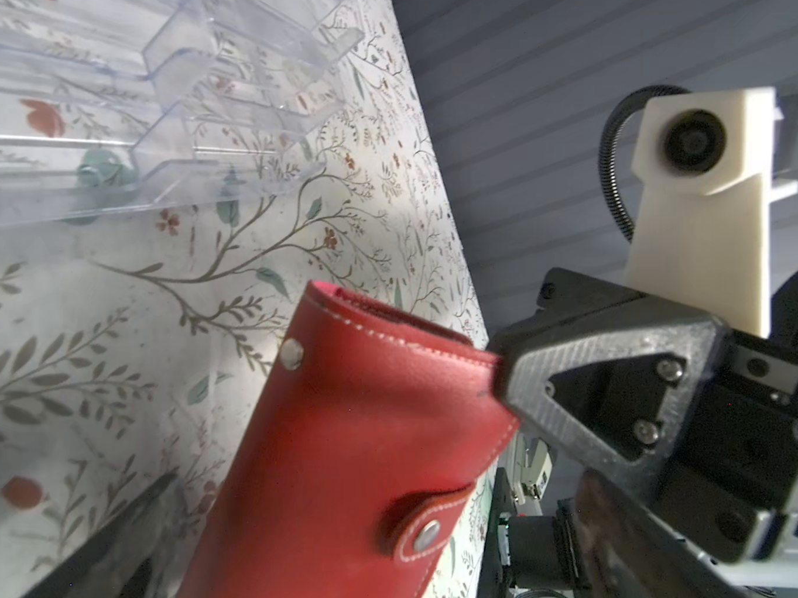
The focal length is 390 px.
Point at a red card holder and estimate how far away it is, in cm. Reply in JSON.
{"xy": [379, 430], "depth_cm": 9.7}
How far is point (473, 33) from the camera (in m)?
0.65
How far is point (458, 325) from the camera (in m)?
0.51
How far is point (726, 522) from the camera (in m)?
0.12
